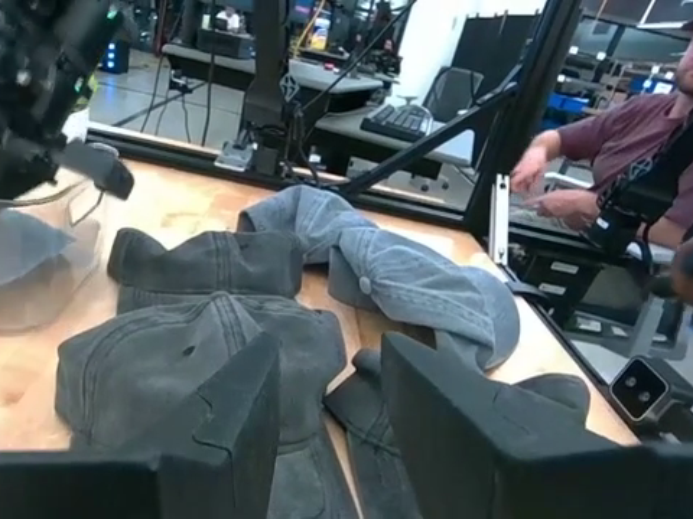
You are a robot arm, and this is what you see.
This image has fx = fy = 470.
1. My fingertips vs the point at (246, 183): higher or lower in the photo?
lower
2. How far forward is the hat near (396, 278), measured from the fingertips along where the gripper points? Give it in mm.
280 mm
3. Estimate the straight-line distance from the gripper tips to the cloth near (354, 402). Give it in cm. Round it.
22 cm
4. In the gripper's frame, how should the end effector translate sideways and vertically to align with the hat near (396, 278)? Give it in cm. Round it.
9 cm right, 10 cm down
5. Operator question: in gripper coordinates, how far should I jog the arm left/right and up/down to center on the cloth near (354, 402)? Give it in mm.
38 mm right, 140 mm down
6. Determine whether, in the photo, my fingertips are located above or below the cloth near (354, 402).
above
